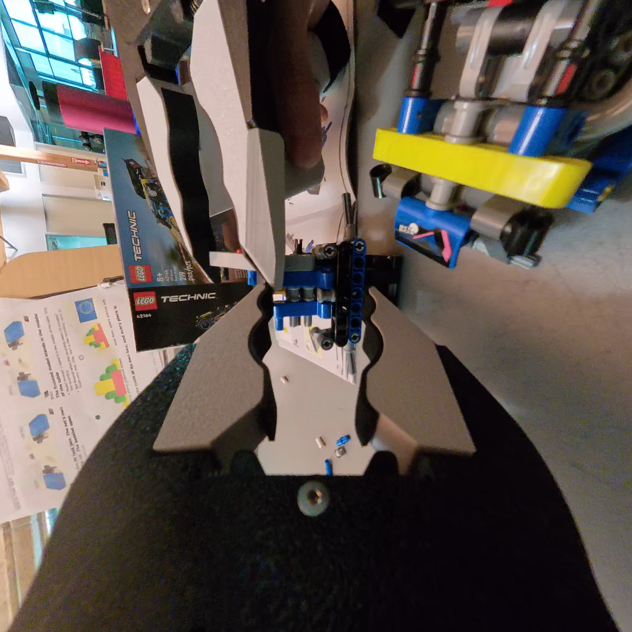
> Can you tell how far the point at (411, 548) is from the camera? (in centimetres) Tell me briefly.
The range from the camera to the point at (411, 548) is 4.4 centimetres.
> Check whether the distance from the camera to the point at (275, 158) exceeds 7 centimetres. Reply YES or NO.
YES
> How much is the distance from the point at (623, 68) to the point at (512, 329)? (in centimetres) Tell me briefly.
Going straight from the point at (623, 68) to the point at (512, 329) covers 8.4 centimetres.
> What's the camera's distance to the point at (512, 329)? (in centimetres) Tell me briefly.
From where the picture was taken, the point at (512, 329) is about 11.5 centimetres away.
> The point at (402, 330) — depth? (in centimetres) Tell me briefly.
The distance from the camera to the point at (402, 330) is 10.1 centimetres.
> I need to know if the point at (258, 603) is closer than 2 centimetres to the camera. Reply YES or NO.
NO
